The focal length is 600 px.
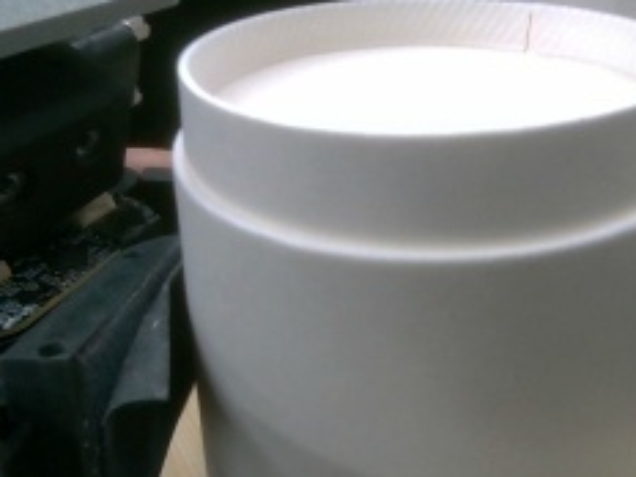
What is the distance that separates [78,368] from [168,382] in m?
0.012

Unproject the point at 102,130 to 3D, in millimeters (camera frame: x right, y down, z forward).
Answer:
(-41, -21, 117)

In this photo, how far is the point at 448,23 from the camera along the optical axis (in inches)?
2.98

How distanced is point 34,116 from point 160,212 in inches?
1.91

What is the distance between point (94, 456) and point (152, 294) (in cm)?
2.0

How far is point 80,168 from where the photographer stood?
11.7 cm

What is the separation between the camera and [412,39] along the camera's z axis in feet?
0.253

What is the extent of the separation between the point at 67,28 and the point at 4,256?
0.143 ft

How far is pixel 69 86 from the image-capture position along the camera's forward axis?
0.113 m

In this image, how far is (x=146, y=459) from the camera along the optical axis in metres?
0.070

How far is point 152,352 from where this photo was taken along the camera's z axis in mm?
70

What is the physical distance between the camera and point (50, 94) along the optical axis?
111 mm

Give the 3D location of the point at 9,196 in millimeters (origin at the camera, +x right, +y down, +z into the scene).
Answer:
(-52, -7, 106)

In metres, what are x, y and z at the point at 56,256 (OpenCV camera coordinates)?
(-0.052, 0.004, 0.125)

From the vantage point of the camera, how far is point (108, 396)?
6.6cm

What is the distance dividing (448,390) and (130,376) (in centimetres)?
3.5

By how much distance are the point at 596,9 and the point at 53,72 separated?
0.670ft

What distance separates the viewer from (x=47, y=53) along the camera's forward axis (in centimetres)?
11.7
